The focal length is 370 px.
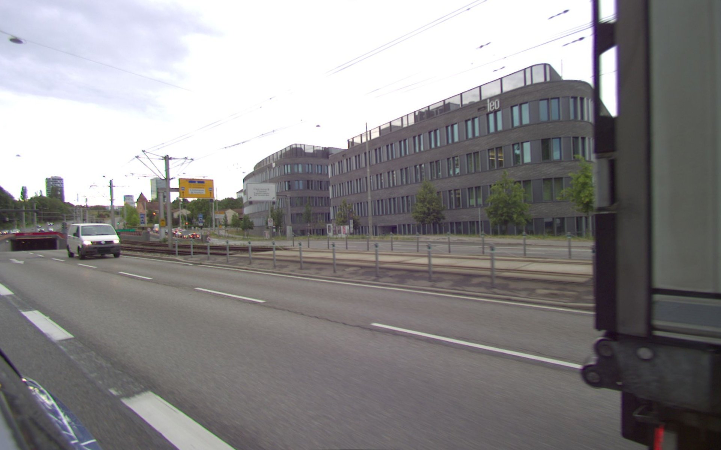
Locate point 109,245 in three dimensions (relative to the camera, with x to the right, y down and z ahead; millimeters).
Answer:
(-14305, 1248, 21830)

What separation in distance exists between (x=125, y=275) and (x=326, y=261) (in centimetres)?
759

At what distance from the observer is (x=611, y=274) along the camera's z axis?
9.81m

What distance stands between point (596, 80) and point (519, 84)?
208 millimetres

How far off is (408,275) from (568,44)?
9.88m

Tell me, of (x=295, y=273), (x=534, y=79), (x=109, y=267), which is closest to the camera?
(x=534, y=79)

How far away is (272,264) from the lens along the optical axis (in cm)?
1530

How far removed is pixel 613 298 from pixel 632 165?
3411 cm

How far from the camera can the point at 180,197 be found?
47638mm

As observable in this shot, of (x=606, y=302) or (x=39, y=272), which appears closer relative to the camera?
(x=606, y=302)

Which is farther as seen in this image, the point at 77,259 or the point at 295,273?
the point at 77,259

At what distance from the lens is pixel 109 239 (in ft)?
72.9

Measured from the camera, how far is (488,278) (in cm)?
947

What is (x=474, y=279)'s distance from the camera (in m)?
9.41

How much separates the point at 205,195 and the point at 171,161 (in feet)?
62.7

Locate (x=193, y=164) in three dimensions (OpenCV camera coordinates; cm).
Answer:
(-1390, -499, 3219)

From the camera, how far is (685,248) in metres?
20.0

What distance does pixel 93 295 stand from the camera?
9318mm

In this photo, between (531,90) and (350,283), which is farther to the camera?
(350,283)

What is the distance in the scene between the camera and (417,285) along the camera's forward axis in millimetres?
9514

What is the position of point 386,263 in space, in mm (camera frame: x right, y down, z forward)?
(1203, 1470, 14380)

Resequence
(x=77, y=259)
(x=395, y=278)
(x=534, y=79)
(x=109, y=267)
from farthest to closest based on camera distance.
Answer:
(x=77, y=259) → (x=109, y=267) → (x=395, y=278) → (x=534, y=79)

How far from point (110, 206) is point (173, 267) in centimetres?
3898
